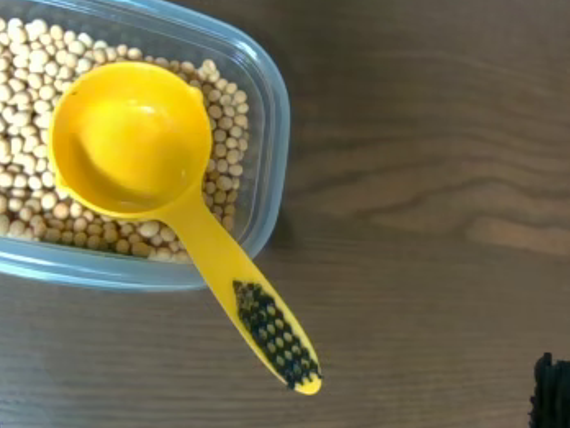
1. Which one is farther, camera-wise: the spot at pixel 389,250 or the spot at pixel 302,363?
the spot at pixel 389,250
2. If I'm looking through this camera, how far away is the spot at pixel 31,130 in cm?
22.2 cm
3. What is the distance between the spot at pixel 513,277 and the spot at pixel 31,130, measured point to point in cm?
30.7 cm
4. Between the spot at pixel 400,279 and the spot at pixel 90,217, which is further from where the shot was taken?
the spot at pixel 400,279
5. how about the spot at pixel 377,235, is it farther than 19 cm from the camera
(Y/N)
Y
